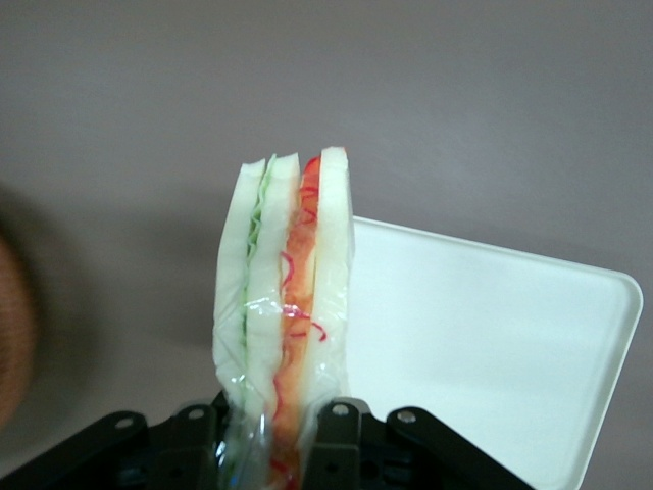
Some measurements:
The distance from the camera to the spot at [605, 331] is 406 mm.
The distance from the camera to the tray at [489, 346] comes out to 403 mm.
The camera sees the sandwich at [286, 307] at a depth of 136 mm.
distance from the tray at [489, 346] to the sandwich at [286, 307] is roughly 330 mm
In this image, the depth of the spot at [496, 422] is roughly 417 mm.
